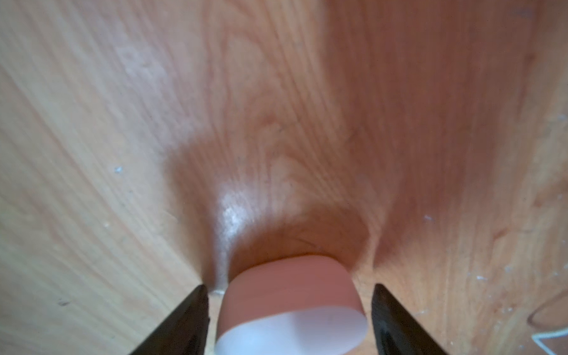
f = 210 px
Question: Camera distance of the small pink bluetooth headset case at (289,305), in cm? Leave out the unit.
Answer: 7.3

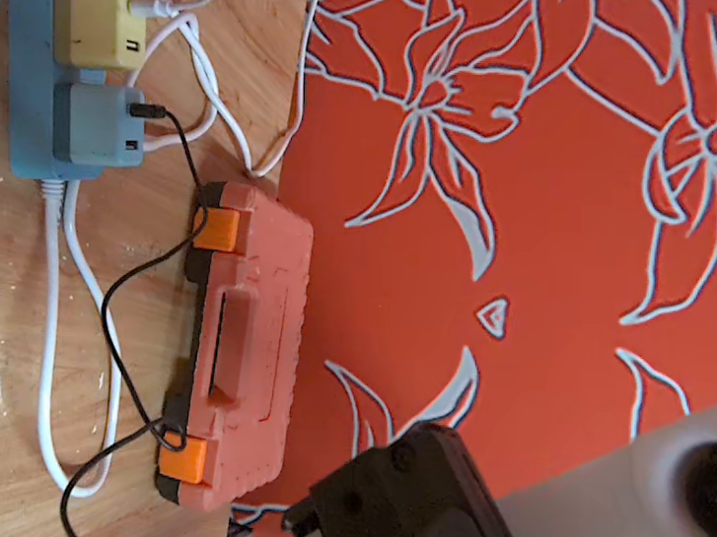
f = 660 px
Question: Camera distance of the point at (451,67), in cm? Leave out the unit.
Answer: 84.1

